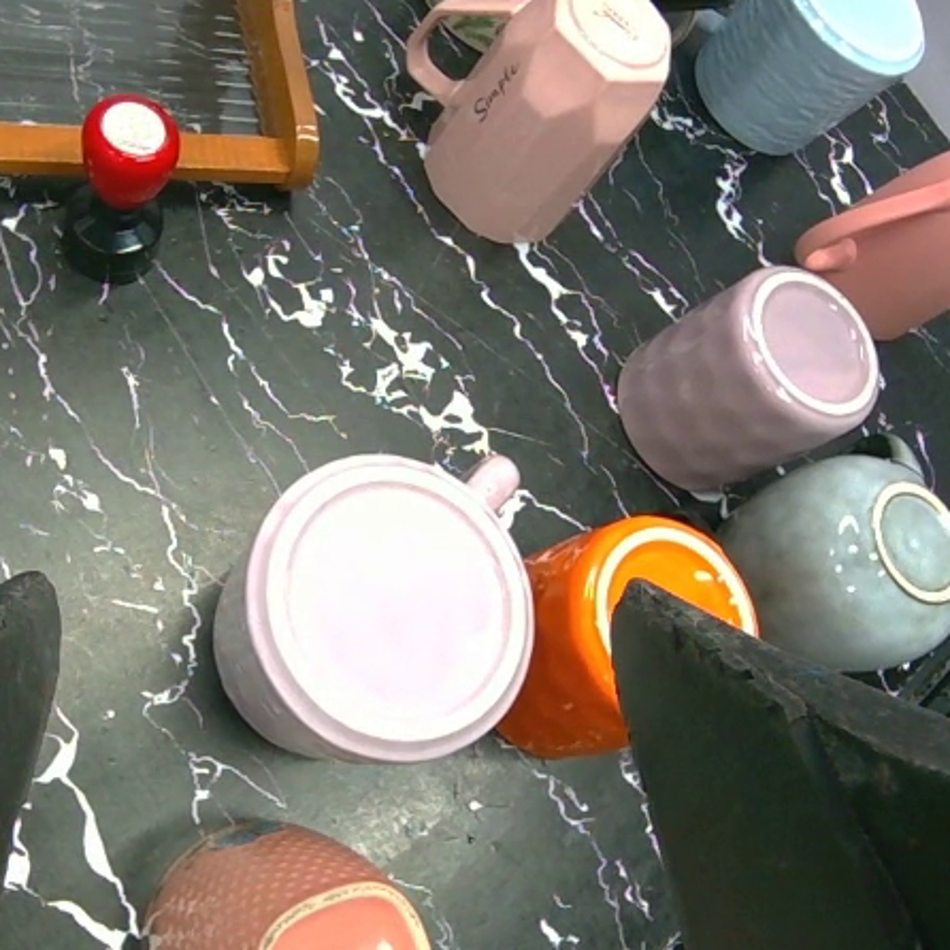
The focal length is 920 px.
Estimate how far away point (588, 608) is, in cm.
32.5
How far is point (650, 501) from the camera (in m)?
0.456
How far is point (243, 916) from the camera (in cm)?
25.0
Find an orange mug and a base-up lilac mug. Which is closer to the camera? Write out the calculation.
Orange mug: at (561, 723), depth ≈ 35.2 cm
Base-up lilac mug: at (373, 614), depth ≈ 29.7 cm
Compare the depths: 29.7 < 35.2
Closer: base-up lilac mug
